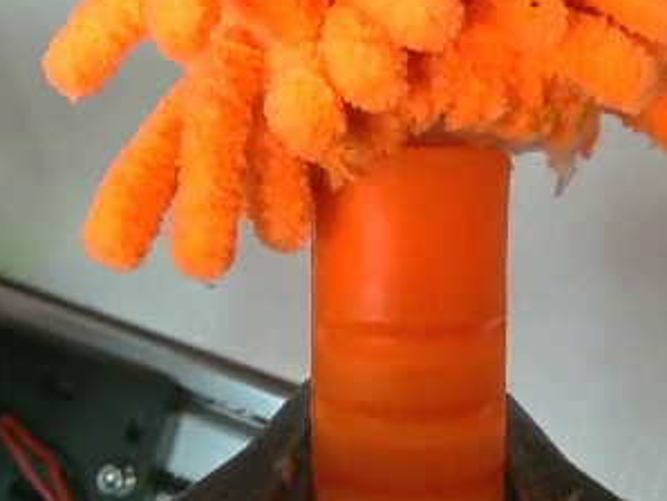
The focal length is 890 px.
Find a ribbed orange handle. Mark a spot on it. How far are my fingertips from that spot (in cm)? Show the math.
Where the fingertips would meet: at (413, 406), depth ≈ 14.9 cm
Ribbed orange handle: at (412, 238), depth ≈ 9.9 cm
Forward = object depth − fingertip depth = 9.9 − 14.9 = -5.0 cm
Right of the fingertips ≈ 0.0 cm
Down from the fingertips ≈ -2.5 cm
Distance = √(forward² + right² + down²) = √((-5.0)² + 0.0² + (-2.5)²) = 5.6 cm
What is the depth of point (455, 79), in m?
0.09
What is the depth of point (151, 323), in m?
0.32
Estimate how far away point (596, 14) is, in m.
0.10
